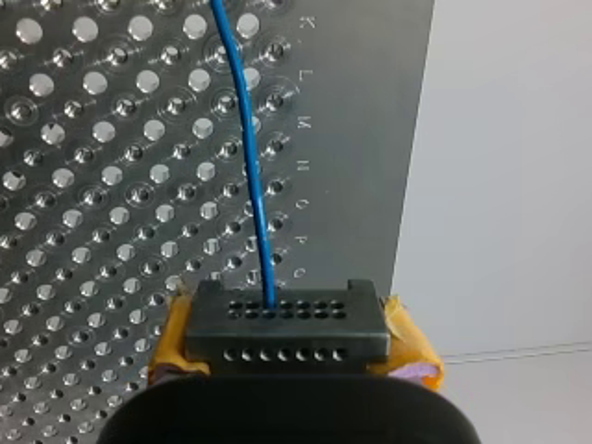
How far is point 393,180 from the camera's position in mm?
259

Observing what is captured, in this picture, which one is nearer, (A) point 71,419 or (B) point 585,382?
(A) point 71,419

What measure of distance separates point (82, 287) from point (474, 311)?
109.9cm

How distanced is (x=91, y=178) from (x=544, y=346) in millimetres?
1316

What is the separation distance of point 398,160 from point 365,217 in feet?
0.10

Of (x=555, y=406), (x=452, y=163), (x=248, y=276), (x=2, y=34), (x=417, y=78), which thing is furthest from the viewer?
(x=555, y=406)

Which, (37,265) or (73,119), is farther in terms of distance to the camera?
(37,265)

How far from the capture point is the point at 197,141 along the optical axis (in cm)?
23.5

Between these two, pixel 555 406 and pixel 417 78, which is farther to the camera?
pixel 555 406

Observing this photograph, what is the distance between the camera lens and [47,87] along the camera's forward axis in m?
0.21

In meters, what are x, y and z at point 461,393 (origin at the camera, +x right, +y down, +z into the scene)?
(0.357, 0.370, 1.210)

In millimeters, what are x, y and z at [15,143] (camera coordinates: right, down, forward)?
(-114, -32, 224)

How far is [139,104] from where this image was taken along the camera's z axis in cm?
22.3

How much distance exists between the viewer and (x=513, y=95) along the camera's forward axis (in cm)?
86.6

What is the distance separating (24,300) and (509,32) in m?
0.73

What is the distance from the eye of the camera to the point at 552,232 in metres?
1.13

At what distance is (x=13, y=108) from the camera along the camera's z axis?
0.22m

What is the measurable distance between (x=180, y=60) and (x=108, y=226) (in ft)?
0.27

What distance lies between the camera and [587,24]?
823mm

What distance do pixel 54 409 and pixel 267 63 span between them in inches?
8.81

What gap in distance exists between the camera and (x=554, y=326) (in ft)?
4.23

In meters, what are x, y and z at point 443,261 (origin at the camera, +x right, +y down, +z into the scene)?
(0.295, 0.080, 1.130)

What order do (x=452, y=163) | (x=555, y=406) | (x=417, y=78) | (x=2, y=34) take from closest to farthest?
(x=2, y=34)
(x=417, y=78)
(x=452, y=163)
(x=555, y=406)
